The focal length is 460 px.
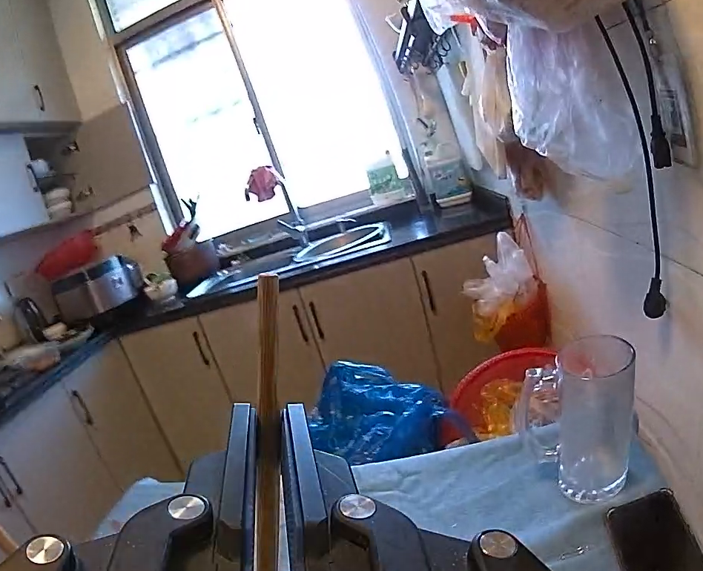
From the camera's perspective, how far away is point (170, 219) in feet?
6.59

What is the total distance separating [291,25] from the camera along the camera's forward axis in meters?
1.81

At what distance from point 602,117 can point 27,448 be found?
146.4 centimetres

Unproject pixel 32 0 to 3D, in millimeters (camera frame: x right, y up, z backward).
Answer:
(-1475, 1464, -1512)

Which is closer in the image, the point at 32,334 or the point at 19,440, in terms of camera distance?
the point at 19,440

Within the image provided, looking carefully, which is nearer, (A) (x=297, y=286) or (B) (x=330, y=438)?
(B) (x=330, y=438)

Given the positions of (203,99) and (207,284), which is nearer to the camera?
(207,284)

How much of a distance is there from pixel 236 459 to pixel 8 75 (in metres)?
2.05

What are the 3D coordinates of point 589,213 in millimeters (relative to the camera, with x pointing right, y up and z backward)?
(437, 128, -742)

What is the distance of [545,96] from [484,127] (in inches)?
19.33

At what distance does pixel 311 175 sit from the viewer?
1972 millimetres

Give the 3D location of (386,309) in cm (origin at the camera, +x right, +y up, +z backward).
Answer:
(11.2, -7.5, -143.9)

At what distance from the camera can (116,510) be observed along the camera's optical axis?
1.777ft

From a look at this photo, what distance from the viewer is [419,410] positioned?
747 mm

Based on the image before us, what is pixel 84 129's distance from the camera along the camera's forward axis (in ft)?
6.00

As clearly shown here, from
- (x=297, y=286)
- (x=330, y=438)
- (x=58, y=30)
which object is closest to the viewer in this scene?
(x=330, y=438)

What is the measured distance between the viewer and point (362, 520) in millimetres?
73

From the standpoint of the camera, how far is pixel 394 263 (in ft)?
4.60

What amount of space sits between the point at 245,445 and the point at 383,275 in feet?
4.34

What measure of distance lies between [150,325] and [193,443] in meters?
0.52

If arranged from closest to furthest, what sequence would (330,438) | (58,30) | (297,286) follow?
(330,438)
(297,286)
(58,30)

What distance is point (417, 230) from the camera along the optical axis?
1.49m

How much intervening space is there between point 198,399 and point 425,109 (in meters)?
1.39
